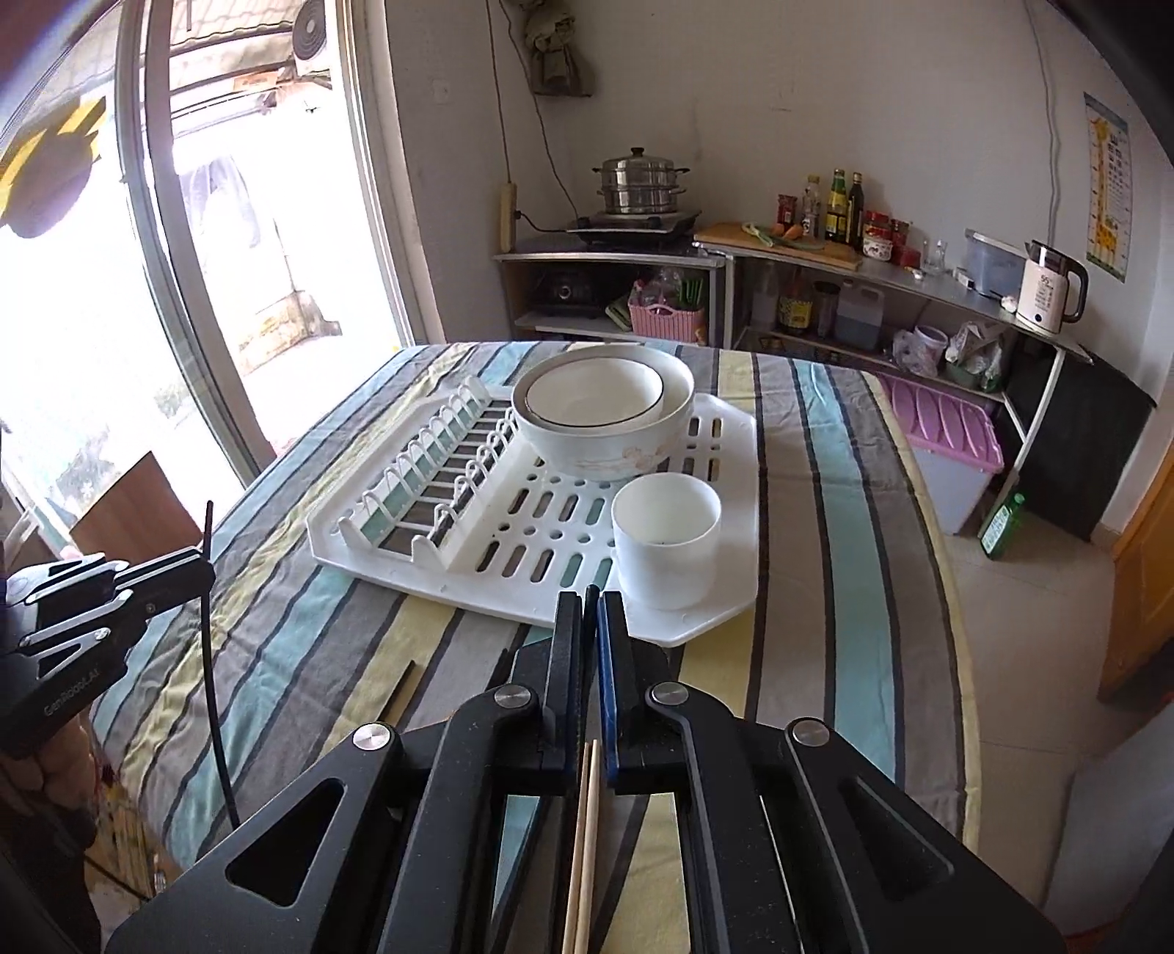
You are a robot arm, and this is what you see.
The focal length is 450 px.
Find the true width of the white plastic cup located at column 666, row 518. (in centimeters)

Somewhere near 6.0 centimeters.

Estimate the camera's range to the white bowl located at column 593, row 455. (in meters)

It's 0.333 meters away.

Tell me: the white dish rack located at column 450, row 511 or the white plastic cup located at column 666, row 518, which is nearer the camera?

The nearer one is the white plastic cup.

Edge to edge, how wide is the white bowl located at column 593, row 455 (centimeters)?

Just about 14.0 centimeters.

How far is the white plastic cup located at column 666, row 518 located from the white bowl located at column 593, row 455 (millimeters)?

About 75 millimeters.

